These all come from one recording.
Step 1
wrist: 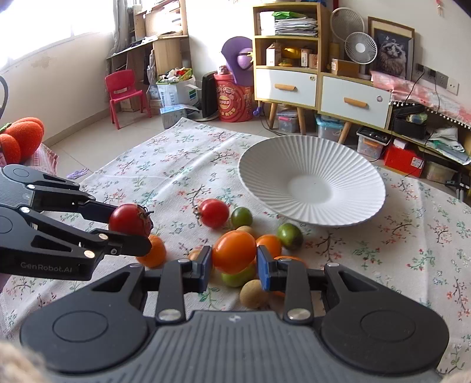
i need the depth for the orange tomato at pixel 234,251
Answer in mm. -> Roughly 132mm.
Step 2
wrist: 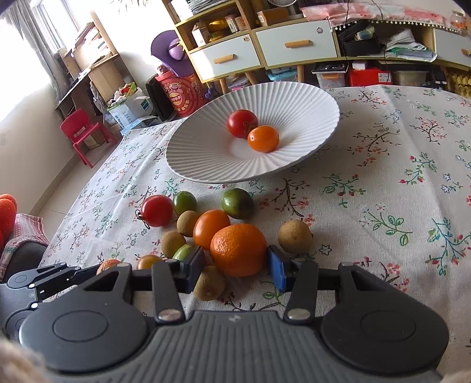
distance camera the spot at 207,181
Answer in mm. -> It's roughly 188mm from the lens.
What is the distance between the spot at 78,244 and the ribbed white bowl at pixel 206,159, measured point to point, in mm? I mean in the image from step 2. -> Close to 255mm.
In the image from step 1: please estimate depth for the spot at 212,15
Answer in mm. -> Maybe 1234mm.
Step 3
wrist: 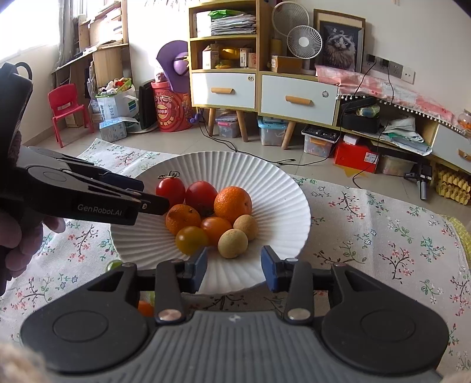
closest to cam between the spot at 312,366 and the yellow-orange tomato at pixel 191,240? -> It's the spot at 312,366.
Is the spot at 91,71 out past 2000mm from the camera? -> no
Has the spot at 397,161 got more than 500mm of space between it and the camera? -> yes
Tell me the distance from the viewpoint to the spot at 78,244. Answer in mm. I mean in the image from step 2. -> Depth: 287mm.
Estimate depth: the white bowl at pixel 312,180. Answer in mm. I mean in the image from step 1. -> Maybe 323mm.
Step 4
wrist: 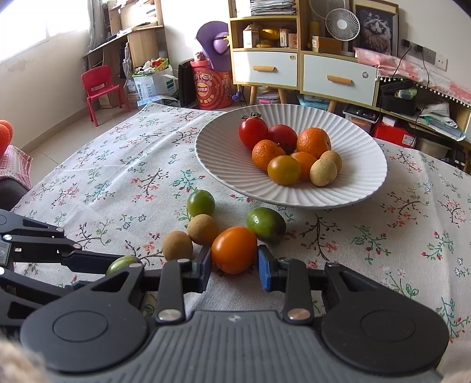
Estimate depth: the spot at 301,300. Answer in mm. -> Estimated at 62mm.
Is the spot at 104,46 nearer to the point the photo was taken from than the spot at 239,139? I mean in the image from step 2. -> no
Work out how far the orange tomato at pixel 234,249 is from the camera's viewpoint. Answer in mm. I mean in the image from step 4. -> 137mm or so.
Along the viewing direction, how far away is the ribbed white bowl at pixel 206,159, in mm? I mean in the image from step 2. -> Estimated at 249mm.
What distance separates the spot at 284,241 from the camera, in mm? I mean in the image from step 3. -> The spot at 284,241 sits about 197mm away.
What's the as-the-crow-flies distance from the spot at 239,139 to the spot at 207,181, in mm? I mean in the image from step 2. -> Roughly 116mm in a straight line.
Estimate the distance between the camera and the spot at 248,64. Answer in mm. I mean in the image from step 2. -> Depth: 973mm.
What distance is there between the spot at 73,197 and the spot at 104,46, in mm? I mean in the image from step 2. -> I'd say 1298mm.
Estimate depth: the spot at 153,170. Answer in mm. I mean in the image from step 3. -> I'd say 270mm.
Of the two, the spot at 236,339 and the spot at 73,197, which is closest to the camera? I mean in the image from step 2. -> The closer one is the spot at 236,339.
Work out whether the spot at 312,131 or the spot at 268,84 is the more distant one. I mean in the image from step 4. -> That would be the spot at 268,84.
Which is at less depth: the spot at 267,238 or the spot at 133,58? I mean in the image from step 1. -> Looks like the spot at 267,238.
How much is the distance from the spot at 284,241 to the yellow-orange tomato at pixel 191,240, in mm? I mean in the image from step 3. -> The distance is about 85mm.
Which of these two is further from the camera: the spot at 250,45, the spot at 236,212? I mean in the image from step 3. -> The spot at 250,45, I'd say.
